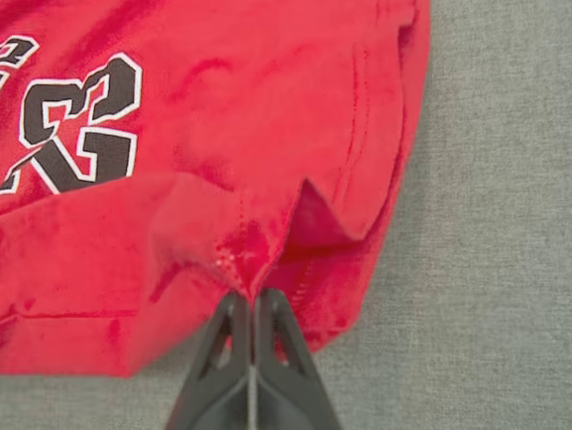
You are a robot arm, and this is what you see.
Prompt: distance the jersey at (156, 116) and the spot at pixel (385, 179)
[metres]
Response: The straight-line distance between the jersey at (156, 116) and the spot at pixel (385, 179) is 0.119 m.

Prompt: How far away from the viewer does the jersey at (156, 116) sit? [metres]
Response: The range from the camera to the jersey at (156, 116) is 0.243 m.

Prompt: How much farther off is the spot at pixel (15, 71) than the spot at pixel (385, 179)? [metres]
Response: Along the optical axis, the spot at pixel (15, 71) is offset behind the spot at pixel (385, 179) by 0.092 m.

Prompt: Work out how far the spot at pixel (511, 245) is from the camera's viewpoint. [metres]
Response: The distance between the lens and the spot at pixel (511, 245) is 0.205 m.

